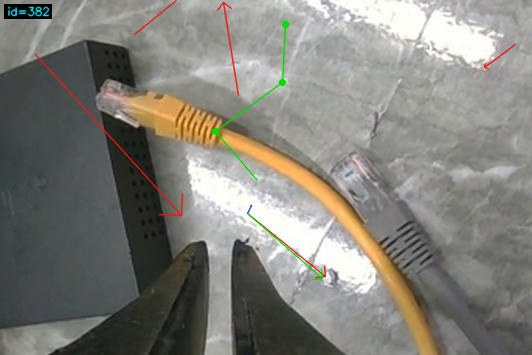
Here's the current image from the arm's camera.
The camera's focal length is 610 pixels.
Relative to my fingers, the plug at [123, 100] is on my left.
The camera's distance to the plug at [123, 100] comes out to 20.6 cm.
